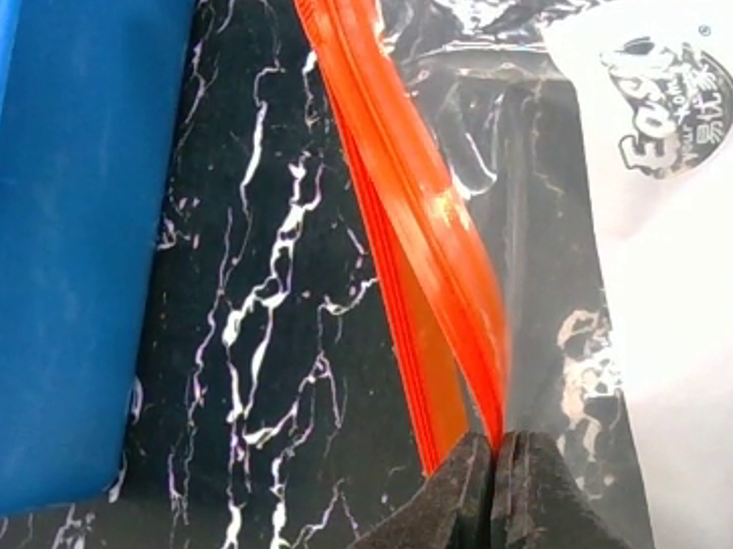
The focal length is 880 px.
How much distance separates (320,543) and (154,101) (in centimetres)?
27.3

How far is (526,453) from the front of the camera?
12.8 centimetres

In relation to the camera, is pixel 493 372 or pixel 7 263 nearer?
pixel 493 372

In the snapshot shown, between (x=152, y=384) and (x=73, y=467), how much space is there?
6.2 cm

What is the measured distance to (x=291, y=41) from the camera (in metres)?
0.519

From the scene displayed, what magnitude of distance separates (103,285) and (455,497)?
444 mm

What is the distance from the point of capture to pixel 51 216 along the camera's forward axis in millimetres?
490

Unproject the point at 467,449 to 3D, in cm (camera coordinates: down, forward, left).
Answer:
(2.7, 13.3, -1.6)

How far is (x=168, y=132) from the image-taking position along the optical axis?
0.562 meters

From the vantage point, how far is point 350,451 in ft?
1.447

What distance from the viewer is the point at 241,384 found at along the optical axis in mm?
499

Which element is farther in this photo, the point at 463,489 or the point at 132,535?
the point at 132,535

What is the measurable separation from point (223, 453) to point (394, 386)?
0.122 m

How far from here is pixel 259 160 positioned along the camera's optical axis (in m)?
0.520

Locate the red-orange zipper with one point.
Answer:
[406,198]

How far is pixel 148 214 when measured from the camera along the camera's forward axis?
551 mm

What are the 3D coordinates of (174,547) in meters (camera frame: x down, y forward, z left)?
(0.154, 0.511, 0.106)

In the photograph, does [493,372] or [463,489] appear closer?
[463,489]
